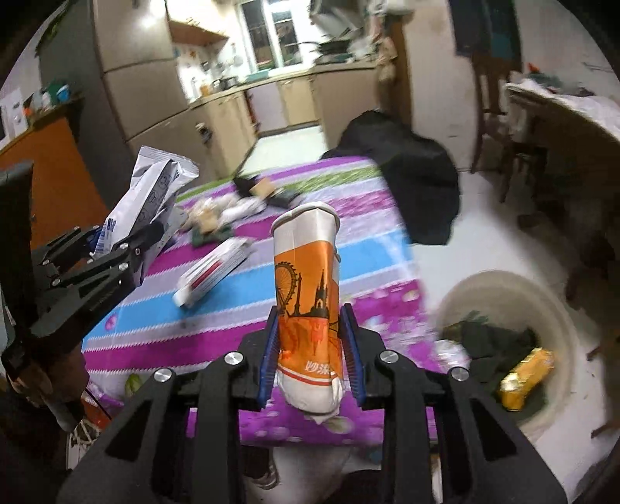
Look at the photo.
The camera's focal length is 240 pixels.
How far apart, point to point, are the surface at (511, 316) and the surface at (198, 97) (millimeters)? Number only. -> 3129
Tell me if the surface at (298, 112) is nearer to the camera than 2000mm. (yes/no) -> No.
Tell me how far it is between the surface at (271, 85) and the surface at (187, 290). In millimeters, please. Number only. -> 3084
